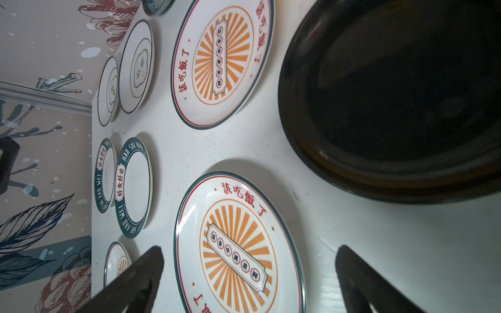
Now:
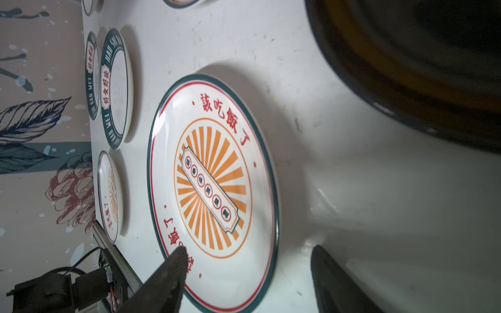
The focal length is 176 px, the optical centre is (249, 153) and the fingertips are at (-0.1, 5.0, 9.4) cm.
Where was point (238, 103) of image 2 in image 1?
[252, 187]
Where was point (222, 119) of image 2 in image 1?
[241, 199]
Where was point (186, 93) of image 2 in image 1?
[209, 183]
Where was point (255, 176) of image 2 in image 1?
[275, 237]
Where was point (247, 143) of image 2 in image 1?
[264, 214]
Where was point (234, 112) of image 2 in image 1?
[251, 193]
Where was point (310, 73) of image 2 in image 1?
[296, 164]
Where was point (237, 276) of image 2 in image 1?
out of view
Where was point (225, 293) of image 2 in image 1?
out of view
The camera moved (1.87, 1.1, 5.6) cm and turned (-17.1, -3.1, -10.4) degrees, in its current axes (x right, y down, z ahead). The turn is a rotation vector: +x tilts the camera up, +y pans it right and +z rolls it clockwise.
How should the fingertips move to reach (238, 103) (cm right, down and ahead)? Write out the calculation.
Match in image 1: (252, 187)
Lens distortion: small, but non-square pixels can throw off triangulation
Estimated depth ≈ 10.6 cm
Right of the camera ≈ -0.7 cm
Down from the camera ≈ -2.8 cm
From the fingertips = (right, down, depth) - fingertips = (-0.7, -2.8, 10.6) - (-0.1, 5.0, 9.4) = (-0.6, -7.8, 1.2) cm
Between the fingers? no
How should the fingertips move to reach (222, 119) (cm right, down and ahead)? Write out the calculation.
Match in image 1: (241, 199)
Lens distortion: small, but non-square pixels can throw off triangulation
Estimated depth ≈ 13.2 cm
Right of the camera ≈ -2.1 cm
Down from the camera ≈ -2.4 cm
From the fingertips = (right, down, depth) - fingertips = (-2.1, -2.4, 13.2) - (-0.1, 5.0, 9.4) = (-2.0, -7.4, 3.8) cm
Between the fingers? no
